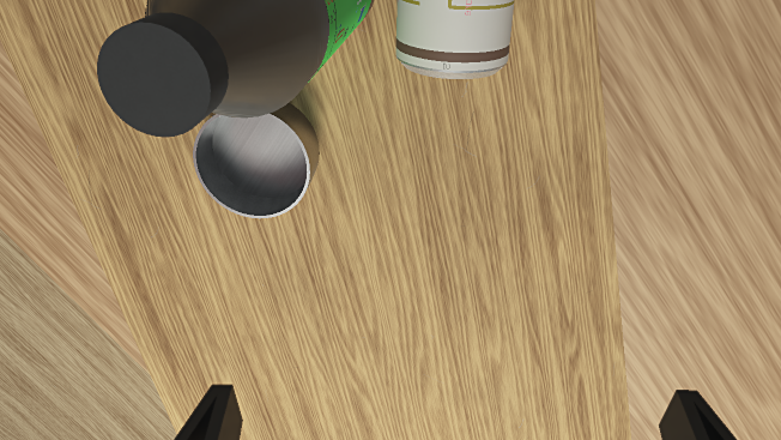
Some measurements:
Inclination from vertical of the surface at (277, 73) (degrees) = 24
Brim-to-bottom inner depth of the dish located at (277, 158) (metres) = 0.022
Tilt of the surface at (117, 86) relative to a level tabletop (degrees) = 0
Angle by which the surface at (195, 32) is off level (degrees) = 89
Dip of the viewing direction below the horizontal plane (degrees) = 61
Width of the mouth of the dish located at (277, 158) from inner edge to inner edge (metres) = 0.061
